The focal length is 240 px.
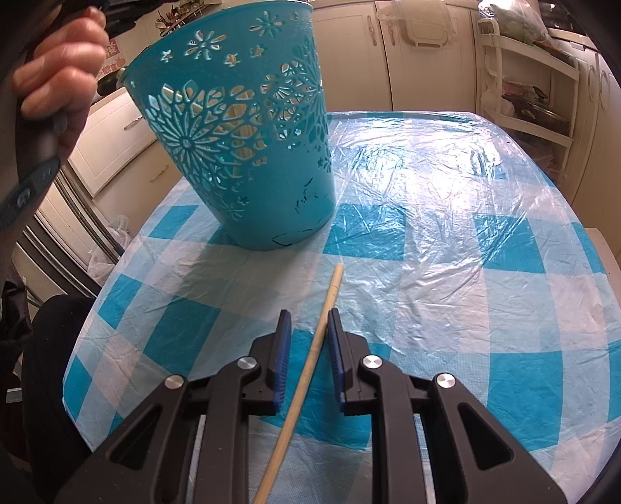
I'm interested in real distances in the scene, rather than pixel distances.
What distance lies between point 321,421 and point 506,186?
24.2 cm

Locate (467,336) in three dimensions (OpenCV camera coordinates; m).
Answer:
(0.084, 0.041, 0.102)

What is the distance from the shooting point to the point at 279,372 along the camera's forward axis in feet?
0.253

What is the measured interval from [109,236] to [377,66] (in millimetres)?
1089

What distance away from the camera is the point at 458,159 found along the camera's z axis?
0.202 meters

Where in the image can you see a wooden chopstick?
(311, 365)

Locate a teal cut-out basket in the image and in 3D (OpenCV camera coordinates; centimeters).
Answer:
(248, 155), at (-3.3, -5.6, 11.6)

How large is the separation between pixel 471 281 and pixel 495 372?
0.191 ft

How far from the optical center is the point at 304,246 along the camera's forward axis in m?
0.174

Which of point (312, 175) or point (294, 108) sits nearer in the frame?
point (294, 108)

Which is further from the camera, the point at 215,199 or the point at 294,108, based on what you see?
the point at 215,199

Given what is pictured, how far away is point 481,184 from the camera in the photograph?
0.562 feet

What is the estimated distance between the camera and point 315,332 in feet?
0.420

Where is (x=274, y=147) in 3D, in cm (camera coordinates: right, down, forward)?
(-2.0, -6.1, 11.8)

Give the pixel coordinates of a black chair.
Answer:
(51, 349)

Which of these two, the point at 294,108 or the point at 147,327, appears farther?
the point at 147,327

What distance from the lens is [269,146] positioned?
0.381ft

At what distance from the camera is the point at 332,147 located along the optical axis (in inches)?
10.47

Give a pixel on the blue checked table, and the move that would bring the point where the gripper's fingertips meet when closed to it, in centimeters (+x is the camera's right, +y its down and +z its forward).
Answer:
[446,240], offset (9.3, -5.0, 1.6)

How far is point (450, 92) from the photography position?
0.650 m

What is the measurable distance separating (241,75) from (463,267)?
0.163 metres
